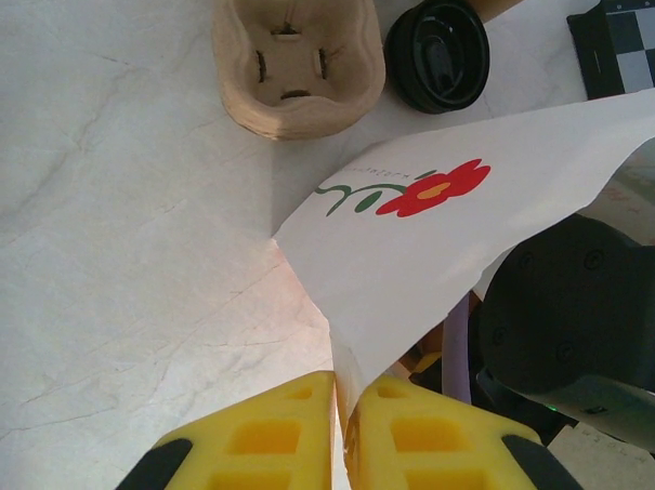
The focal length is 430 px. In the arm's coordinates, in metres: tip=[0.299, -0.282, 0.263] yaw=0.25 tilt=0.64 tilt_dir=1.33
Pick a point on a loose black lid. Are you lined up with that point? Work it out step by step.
Loose black lid: at (437, 52)
Going straight down, the gripper lands at: (234, 310)
Offset right in the picture ≈ 0.161 m
Offset up in the picture ≈ 0.213 m
Picture right, in the arm's axes = (cos(yaw), sin(yaw)) = (cos(0.25), sin(0.25)) = (0.969, 0.247)
Picture up, in the arm's axes = (-sin(yaw), cos(yaw)) = (-0.247, 0.969)
Move = offset right × picture right + offset up × picture up = 0.161 × (0.969, 0.247) + 0.213 × (-0.247, 0.969) = (0.103, 0.246) m
New position = tip + move = (0.299, -0.282) + (0.103, 0.246) = (0.402, -0.036) m
Distance to move = √(0.103² + 0.246²) = 0.267 m
Lined up (within 0.02 m)? 0.267 ≥ 0.02, so no
